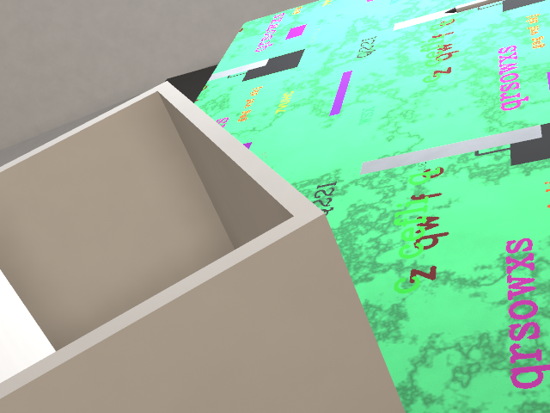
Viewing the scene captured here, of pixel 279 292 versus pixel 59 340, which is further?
pixel 59 340

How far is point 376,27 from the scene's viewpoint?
1.06 m

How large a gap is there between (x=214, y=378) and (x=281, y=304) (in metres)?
0.05

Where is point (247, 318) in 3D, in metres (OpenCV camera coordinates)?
(-0.013, 0.055, 0.386)

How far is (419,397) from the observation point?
493 mm

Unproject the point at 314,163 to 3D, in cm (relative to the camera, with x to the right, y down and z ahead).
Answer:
(4.1, -4.3, 80.2)

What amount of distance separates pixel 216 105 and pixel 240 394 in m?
0.68

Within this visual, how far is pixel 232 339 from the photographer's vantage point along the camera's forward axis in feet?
1.27

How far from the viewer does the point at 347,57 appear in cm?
101.0

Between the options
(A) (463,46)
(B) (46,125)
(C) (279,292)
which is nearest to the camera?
(C) (279,292)

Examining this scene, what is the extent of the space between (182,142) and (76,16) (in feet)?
10.93

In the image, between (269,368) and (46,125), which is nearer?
(269,368)

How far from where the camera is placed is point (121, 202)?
2.128 feet

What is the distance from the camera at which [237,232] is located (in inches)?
24.60

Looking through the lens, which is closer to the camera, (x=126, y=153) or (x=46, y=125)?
(x=126, y=153)

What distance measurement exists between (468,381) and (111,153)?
1.066 feet

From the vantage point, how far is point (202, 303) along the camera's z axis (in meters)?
0.37

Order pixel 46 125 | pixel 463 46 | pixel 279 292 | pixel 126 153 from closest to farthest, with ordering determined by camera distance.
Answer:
pixel 279 292 → pixel 126 153 → pixel 463 46 → pixel 46 125

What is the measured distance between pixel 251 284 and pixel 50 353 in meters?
0.33

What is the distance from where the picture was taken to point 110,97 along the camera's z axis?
12.998ft

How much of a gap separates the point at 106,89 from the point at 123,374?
3.71 meters

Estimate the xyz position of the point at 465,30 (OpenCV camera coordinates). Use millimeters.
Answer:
(227, -210, 943)

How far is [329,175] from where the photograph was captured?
0.77 m
